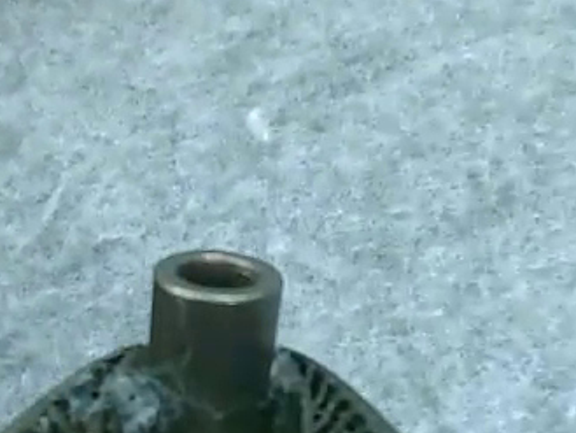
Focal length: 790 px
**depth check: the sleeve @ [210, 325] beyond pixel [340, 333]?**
No.

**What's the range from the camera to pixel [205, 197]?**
18.9 cm.

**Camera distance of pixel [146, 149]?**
19.4 cm.

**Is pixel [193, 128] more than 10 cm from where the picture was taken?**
Yes.

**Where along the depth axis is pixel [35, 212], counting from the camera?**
19.3 cm.

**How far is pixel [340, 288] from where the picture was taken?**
18.0 cm.

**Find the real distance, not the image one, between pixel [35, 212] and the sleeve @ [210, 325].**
10.6 cm.

